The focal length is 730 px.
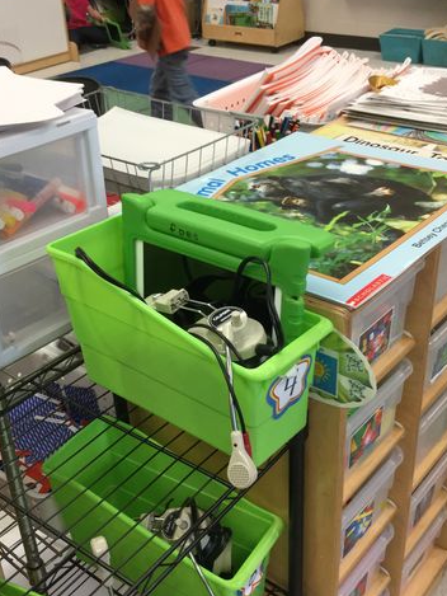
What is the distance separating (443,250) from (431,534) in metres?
0.73

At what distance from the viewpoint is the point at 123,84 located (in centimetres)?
507

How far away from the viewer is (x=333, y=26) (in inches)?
222

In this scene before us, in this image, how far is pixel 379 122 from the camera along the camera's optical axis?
5.02 feet

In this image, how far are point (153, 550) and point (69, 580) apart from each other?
427 millimetres

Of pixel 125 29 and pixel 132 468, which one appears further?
pixel 125 29

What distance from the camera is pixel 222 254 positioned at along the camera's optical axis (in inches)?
34.5

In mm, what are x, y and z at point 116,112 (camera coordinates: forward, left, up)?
(1503, 221, 382)

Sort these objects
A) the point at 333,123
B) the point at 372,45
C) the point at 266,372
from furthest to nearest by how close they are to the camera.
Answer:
the point at 372,45 > the point at 333,123 > the point at 266,372

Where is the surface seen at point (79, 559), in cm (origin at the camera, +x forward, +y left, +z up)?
(110, 22, -40)

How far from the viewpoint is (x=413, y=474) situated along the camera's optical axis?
4.31 ft

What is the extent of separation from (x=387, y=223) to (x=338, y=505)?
1.36 ft

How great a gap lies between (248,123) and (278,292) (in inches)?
28.2

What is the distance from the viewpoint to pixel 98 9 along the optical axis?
21.0 feet

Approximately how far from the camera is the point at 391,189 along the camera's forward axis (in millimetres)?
1150

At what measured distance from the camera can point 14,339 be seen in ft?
3.39

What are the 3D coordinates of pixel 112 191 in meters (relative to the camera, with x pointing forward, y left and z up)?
(1.35, 0.21, 0.20)

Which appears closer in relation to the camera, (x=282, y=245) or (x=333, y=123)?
(x=282, y=245)

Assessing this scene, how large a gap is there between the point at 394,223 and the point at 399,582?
77 cm

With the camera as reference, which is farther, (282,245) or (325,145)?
(325,145)

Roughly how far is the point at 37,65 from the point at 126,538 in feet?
16.8

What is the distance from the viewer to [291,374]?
837 millimetres

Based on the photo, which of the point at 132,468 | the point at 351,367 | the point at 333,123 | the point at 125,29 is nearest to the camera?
the point at 351,367
